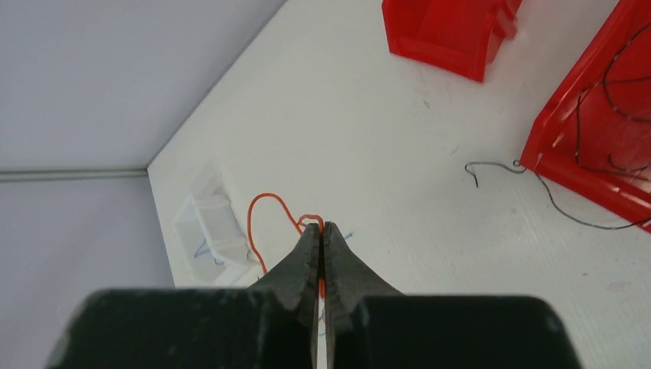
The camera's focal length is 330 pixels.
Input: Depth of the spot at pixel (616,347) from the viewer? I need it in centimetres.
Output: About 30.8 cm.
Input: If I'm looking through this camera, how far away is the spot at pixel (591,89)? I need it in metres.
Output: About 0.304 m.
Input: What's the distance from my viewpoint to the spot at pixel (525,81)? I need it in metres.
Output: About 0.341 m.
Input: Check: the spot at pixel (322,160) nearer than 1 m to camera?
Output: Yes.
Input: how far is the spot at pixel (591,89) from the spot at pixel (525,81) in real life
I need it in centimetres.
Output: About 5.7 cm.
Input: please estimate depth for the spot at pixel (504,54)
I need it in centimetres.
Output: About 35.1 cm.
